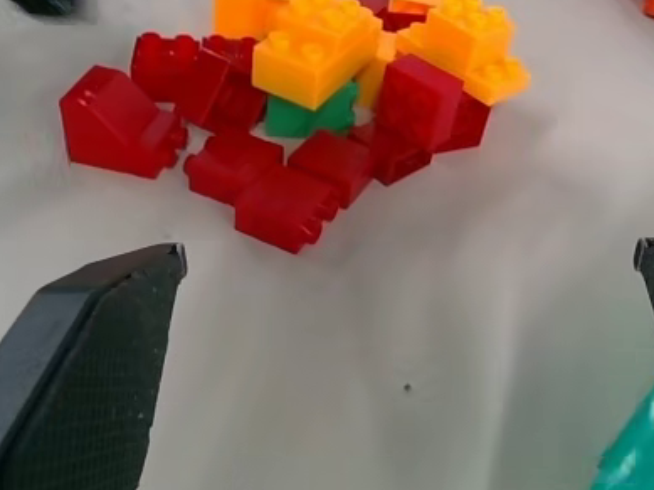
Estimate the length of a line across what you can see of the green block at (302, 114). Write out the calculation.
Physical size ≈ 3.8 cm
Endpoints: (265, 121), (351, 106)
Size in pixels = √((351 - 265)² + (121 - 106)²) = 87 px
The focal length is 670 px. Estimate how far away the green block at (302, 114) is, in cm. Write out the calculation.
Distance = focal length · physical size / size in pixels = 670 · 3.8 / 87 = 29.3 cm
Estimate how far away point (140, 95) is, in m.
0.27
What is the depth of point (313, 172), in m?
0.27
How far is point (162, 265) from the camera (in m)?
0.10
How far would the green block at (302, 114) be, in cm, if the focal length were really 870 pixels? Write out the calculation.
Distance = focal length · physical size / size in pixels = 870 · 3.8 / 87 = 38.0 cm
